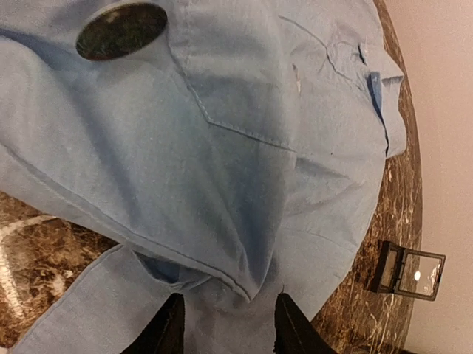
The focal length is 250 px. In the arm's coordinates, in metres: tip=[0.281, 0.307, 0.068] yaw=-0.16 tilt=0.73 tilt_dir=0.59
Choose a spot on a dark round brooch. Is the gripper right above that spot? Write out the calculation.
Dark round brooch: pixel (122, 29)
Spot straight below the gripper: (180, 269)
Gap right in the picture ~ -0.042 m
Gap up in the picture ~ 0.117 m
Picture right, in the arm's axes = (cos(yaw), sin(yaw)) = (cos(-0.16), sin(-0.16)) = (0.987, -0.159)
Picture up, in the arm's axes = (-sin(yaw), cos(yaw)) = (0.159, 0.987)
Move = gap right * picture right + gap up * picture up = -0.042 * (0.987, -0.159) + 0.117 * (0.159, 0.987) = (-0.023, 0.122) m
Target = tip + move = (0.281, 0.307) + (-0.023, 0.122) = (0.258, 0.429) m
Distance to move = sqrt((-0.023)**2 + 0.122**2) = 0.124 m
Lined up (within 0.02 m)? 0.124 >= 0.02, so no
